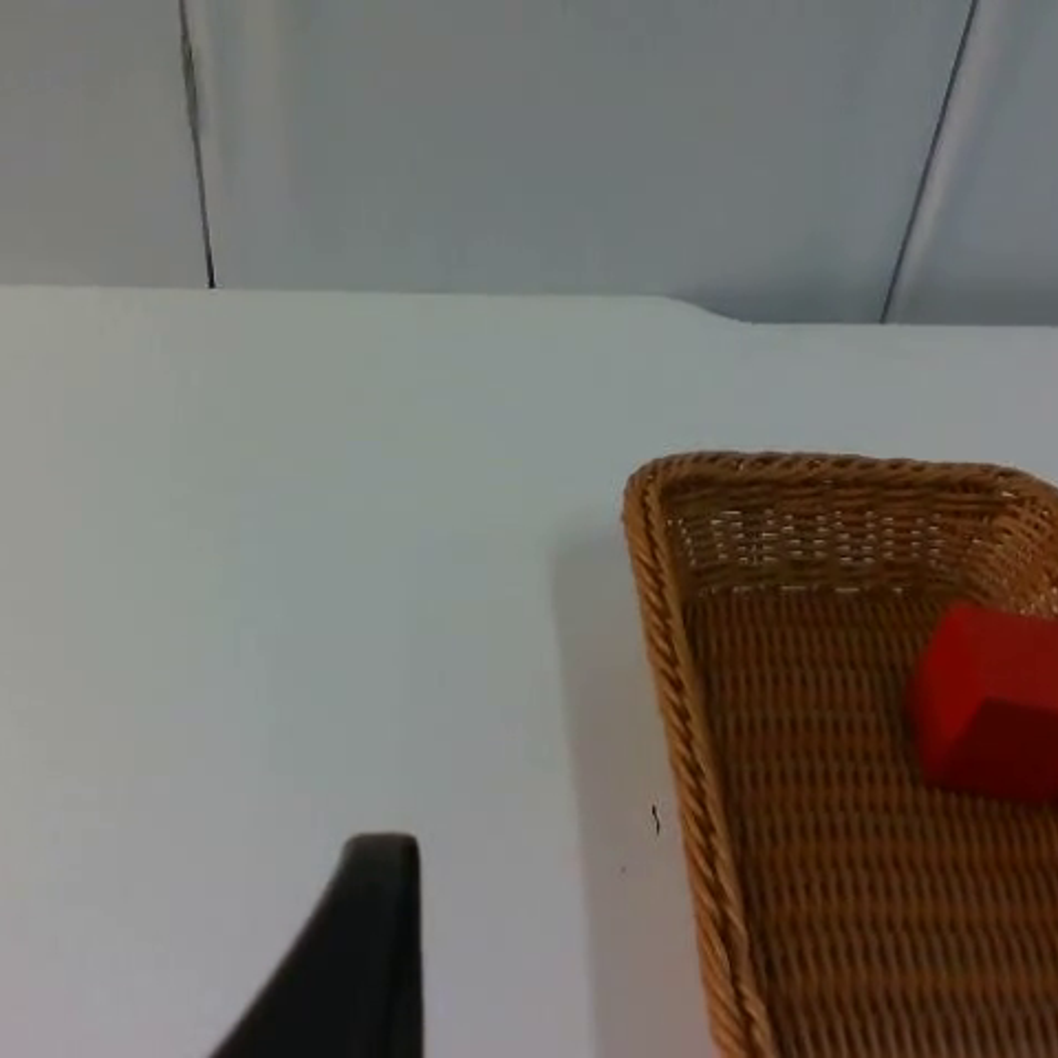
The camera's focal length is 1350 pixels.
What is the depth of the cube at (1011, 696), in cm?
49.8
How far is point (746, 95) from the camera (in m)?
0.71
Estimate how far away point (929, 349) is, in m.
0.76
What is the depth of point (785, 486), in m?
0.57
